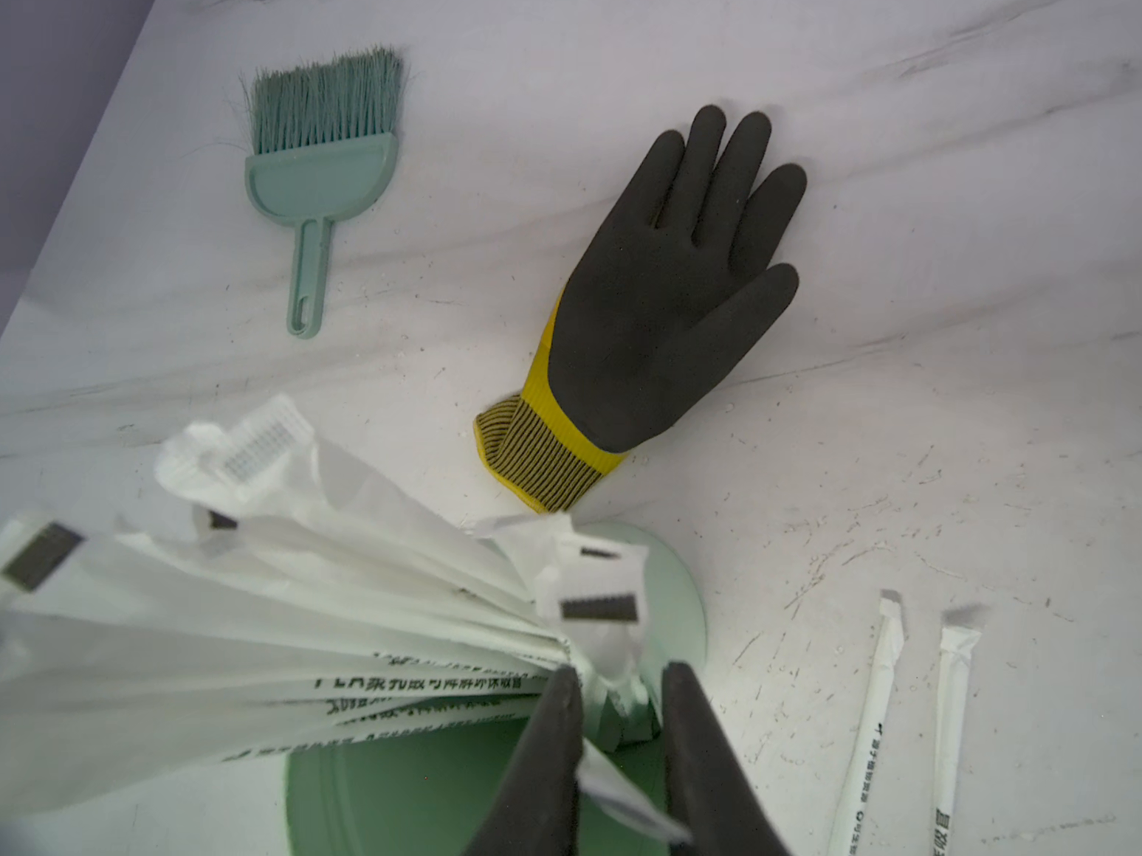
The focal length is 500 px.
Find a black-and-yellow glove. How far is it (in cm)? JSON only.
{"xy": [675, 284], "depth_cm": 27.1}
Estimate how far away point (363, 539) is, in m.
0.092
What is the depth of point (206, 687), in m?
0.094
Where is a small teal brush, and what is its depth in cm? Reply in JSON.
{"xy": [323, 153], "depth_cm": 35.2}
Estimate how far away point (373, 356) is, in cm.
32.6
